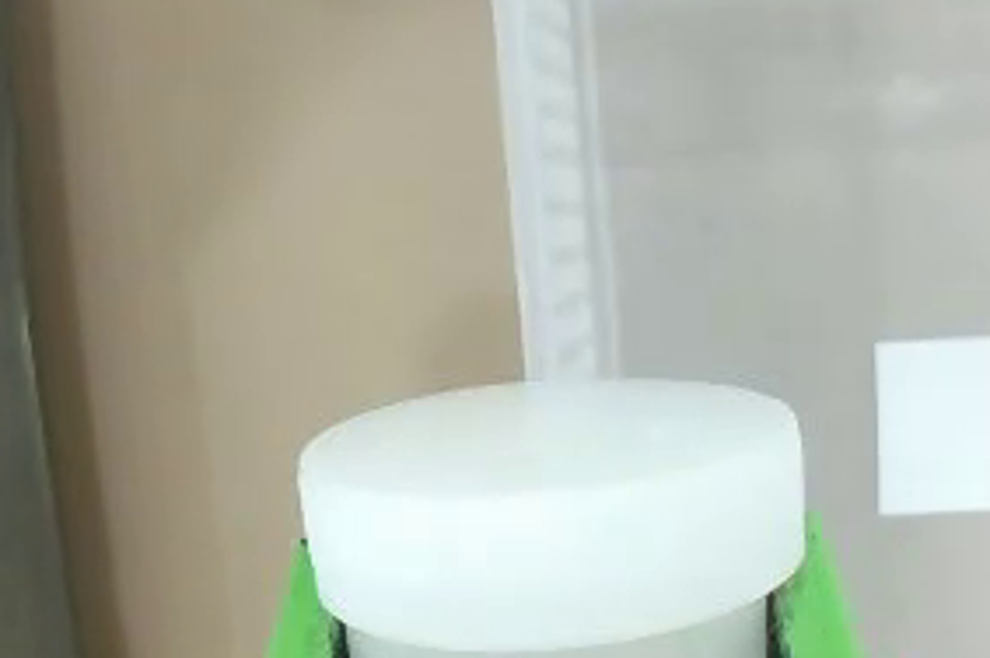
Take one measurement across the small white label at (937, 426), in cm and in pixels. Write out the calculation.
Actual size ≈ 5.1 cm
Edge pixels: (937, 341), (937, 512)
Size in the image = 512 − 341 = 171 px
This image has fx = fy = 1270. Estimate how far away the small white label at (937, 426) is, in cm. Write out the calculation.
Distance from the camera = focal length × actual size ÷ size in the image = 1270 × 5.1 ÷ 171 = 37.9 cm
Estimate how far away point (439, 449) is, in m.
0.134
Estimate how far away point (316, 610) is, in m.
0.133
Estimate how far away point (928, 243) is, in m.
0.352
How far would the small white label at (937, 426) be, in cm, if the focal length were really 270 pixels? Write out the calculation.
Distance from the camera = focal length × actual size ÷ size in the image = 270 × 5.1 ÷ 171 = 8.1 cm
